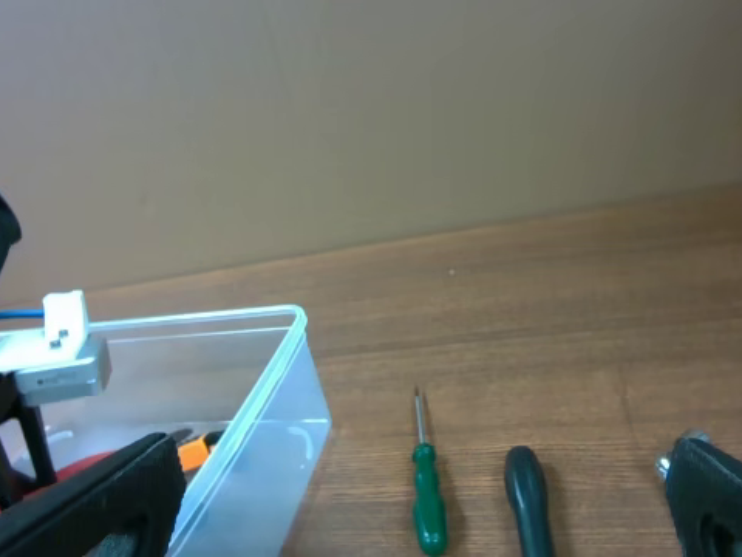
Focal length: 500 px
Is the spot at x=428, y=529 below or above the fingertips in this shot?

Below.

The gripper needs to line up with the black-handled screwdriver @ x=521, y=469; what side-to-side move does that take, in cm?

Right: 5.3 cm.

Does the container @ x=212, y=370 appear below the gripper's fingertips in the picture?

No.

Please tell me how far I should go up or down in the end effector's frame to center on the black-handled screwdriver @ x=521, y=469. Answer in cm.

Down: 14.8 cm.

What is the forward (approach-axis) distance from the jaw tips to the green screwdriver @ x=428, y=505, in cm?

About 13.2 cm.

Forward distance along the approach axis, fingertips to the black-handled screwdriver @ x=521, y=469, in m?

About 0.144 m.

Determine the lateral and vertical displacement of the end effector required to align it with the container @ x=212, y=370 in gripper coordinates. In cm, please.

Left: 16.1 cm and down: 14.7 cm.

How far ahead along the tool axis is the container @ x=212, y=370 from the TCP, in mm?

About 237 mm.

